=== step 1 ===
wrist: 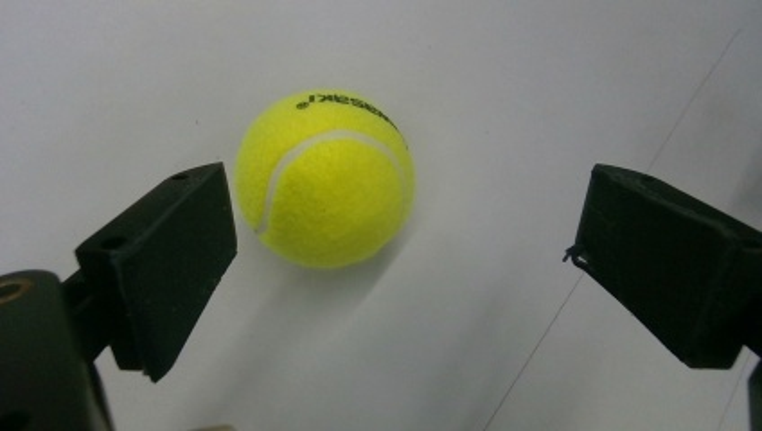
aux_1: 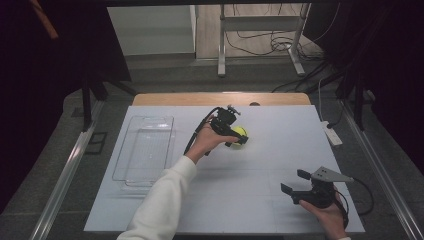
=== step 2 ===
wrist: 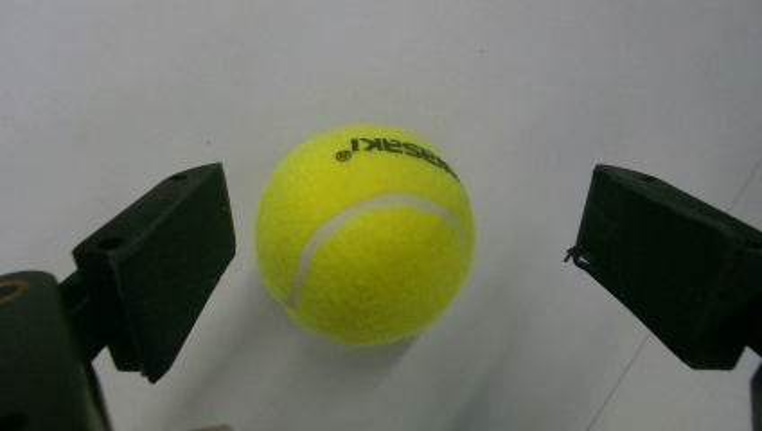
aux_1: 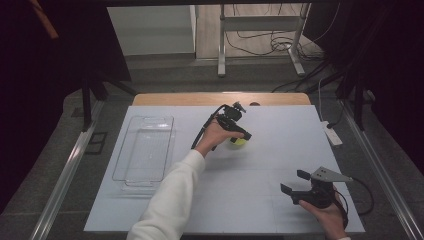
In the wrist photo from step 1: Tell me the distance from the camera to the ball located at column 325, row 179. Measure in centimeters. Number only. 12.0
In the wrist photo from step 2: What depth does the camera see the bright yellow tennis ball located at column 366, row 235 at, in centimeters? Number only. 9.1
